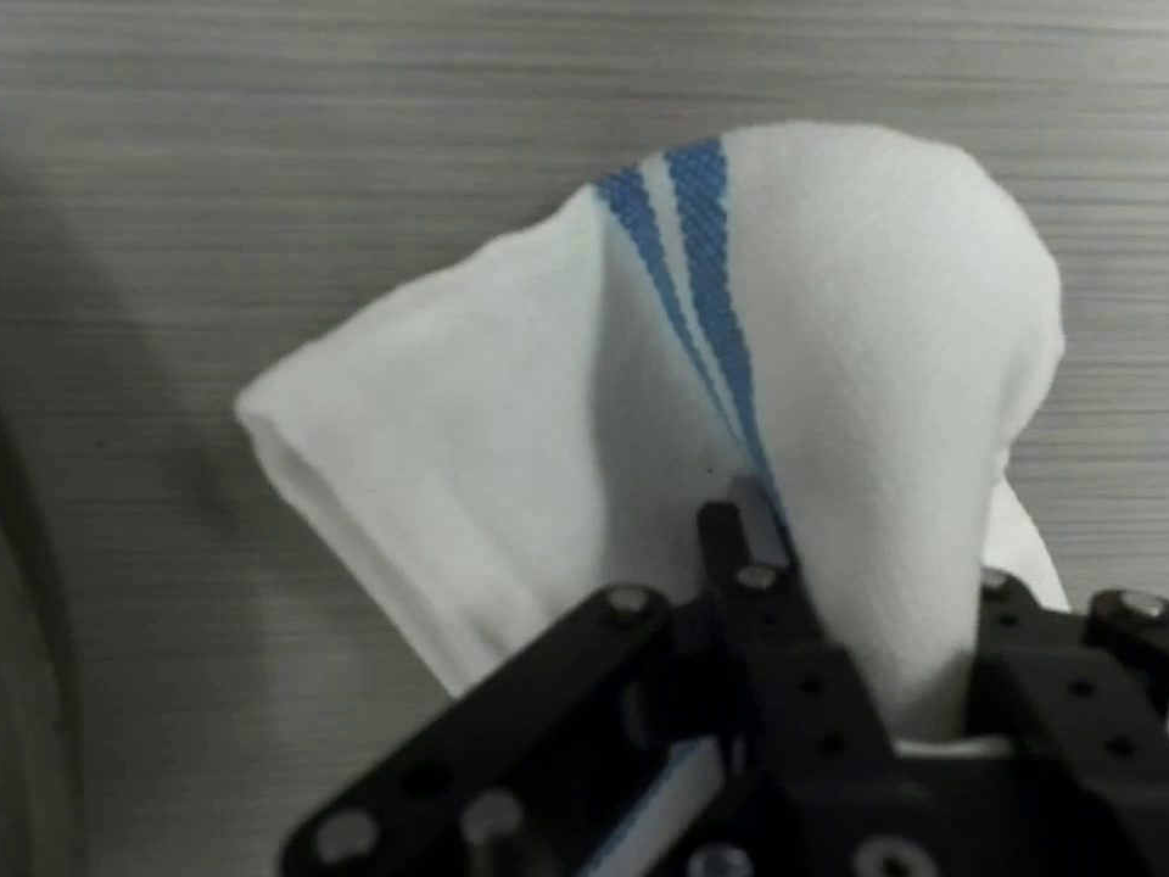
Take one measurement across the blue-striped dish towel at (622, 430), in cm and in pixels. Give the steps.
True span ≈ 12.4 cm
Opposite edges: (249, 430), (1019, 430)
Apparent span = 1019 - 249 = 770 px
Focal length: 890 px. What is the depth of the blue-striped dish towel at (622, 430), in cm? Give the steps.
Depth = focal length × true span / apparent span = 890 × 12.4 / 770 = 14.3 cm
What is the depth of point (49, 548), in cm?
16.5
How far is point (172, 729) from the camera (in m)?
0.180
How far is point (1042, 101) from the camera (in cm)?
15.9
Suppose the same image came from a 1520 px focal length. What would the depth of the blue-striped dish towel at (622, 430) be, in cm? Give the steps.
Depth = focal length × true span / apparent span = 1520 × 12.4 / 770 = 24.5 cm
